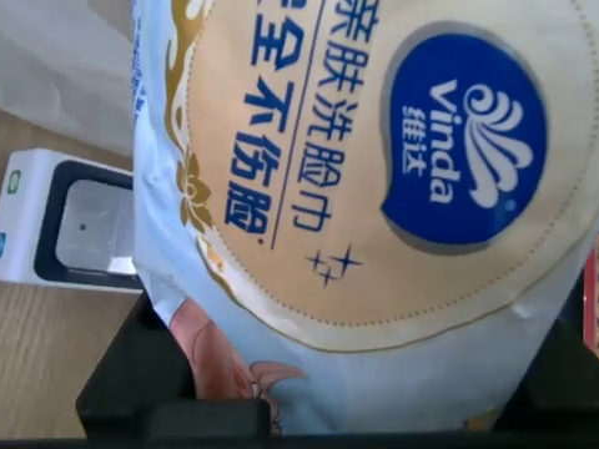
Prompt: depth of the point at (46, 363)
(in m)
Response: Approximately 0.309m.

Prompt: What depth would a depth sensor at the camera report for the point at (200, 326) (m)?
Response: Approximately 0.072m.

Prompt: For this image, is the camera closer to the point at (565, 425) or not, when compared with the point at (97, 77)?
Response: Yes.

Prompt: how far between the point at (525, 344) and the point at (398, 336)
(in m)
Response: Approximately 0.021m.

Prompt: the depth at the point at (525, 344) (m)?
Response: Approximately 0.065m.

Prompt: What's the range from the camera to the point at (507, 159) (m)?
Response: Approximately 0.053m.

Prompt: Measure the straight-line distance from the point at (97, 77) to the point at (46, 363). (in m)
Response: Approximately 0.224m.

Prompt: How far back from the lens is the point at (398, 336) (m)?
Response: Approximately 0.063m.

